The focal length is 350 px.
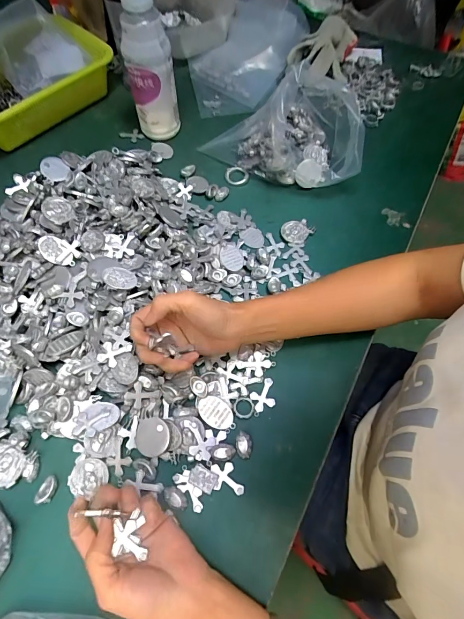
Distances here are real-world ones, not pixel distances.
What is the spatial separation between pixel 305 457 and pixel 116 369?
22.5cm

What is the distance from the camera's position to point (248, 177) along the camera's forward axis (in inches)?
21.85

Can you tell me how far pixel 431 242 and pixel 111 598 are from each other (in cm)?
168.3

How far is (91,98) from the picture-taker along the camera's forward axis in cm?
61.8

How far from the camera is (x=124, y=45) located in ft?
1.549

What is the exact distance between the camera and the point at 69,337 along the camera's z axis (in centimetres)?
40.0

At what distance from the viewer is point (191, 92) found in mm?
652

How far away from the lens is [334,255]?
0.512 m

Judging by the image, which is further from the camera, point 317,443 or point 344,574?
point 344,574

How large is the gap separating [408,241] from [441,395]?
12.77 inches

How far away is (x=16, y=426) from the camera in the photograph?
375 mm

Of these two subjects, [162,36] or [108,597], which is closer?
[108,597]

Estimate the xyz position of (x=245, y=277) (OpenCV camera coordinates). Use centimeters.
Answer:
(1.8, -4.3, 47.0)

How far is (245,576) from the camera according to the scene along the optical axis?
12.89 inches

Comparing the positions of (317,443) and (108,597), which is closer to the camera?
(108,597)

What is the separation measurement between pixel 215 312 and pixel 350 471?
297mm

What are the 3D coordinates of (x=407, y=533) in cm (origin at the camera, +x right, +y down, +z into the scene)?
(11.9, 15.1, 23.7)

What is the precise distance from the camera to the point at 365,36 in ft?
2.287

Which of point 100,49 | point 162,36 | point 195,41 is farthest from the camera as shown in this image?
point 195,41

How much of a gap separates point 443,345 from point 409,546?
143 millimetres

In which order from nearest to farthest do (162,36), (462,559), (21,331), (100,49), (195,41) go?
1. (462,559)
2. (21,331)
3. (162,36)
4. (100,49)
5. (195,41)

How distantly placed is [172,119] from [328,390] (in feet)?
1.614

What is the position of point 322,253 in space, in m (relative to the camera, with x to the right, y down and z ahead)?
(0.132, -0.081, 0.510)
